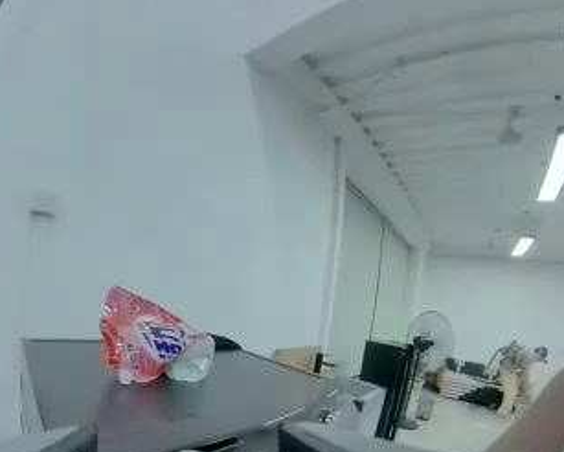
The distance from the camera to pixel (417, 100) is 90.2 in.
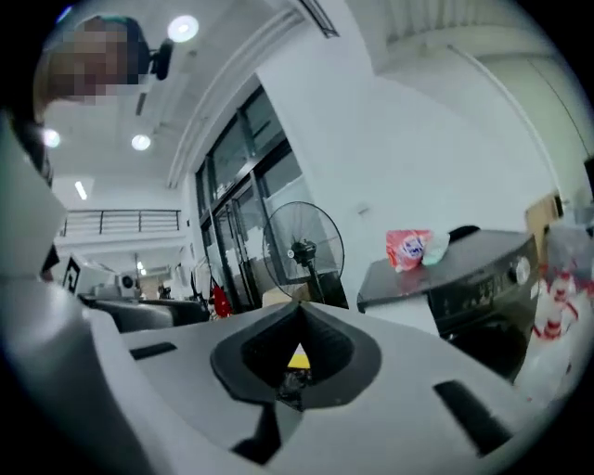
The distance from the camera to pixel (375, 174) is 39.7 in.
